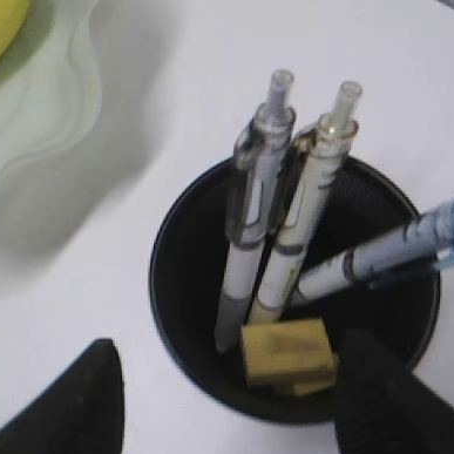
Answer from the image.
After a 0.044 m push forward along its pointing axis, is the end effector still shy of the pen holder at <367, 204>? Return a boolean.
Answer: true
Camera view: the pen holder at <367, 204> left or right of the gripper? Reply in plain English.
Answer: That's right.
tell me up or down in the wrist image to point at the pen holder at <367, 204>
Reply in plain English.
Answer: Head up to aim at the pen holder at <367, 204>.
